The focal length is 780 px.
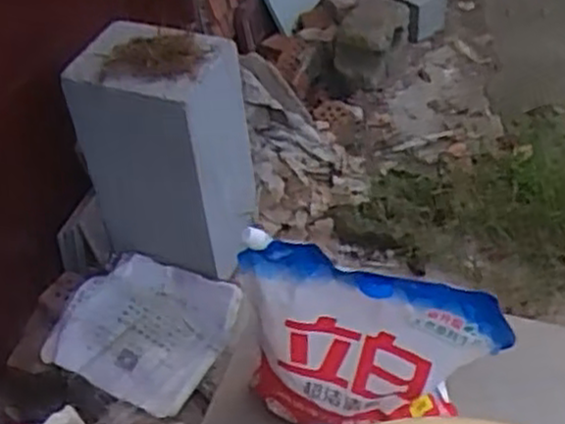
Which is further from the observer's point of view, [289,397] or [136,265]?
[136,265]

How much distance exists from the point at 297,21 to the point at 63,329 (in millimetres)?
1197

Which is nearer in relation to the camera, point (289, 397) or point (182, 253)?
point (289, 397)

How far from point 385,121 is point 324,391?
4.290 feet

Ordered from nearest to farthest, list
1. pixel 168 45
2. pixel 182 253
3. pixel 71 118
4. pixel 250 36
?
pixel 168 45 < pixel 71 118 < pixel 182 253 < pixel 250 36

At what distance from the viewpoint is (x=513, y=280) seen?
1880 millimetres

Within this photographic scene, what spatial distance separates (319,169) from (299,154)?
0.065 m

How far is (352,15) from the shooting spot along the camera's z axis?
2396 mm

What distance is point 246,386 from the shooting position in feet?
4.060

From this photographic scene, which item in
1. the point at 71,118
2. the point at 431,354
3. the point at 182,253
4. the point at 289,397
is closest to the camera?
the point at 431,354

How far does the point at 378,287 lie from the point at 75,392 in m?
0.962

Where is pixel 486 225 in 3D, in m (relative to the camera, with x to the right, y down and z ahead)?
(0.514, 0.033, 1.991)

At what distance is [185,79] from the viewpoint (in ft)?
4.895

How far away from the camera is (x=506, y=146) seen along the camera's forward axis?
2.248 meters

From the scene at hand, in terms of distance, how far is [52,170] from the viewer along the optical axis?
5.446 feet

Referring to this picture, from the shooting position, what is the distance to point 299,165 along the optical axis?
2034mm

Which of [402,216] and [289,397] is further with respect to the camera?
[402,216]

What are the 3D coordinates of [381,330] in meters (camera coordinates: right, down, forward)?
(0.125, 0.150, 0.996)

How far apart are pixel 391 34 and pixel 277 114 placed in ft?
2.086

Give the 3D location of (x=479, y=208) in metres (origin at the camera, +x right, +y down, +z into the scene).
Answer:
(0.506, -0.009, 2.024)

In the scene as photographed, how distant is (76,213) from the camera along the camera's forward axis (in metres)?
1.742

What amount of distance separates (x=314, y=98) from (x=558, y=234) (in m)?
0.787

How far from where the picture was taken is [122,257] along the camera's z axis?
1.819 m
